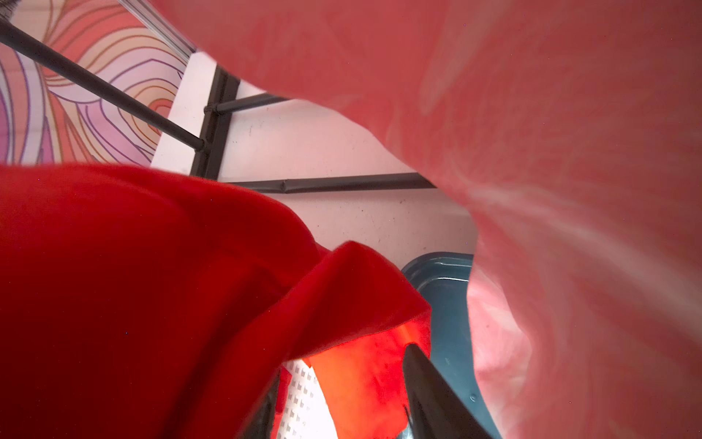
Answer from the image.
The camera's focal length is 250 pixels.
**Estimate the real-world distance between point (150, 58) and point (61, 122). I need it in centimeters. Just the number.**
24.6

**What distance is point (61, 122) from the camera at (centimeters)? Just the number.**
51.1

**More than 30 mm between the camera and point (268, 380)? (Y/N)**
Y.

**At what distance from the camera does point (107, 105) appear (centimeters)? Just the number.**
56.8

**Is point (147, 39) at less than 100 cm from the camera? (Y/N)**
Y.

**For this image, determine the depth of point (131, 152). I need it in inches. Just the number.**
24.4

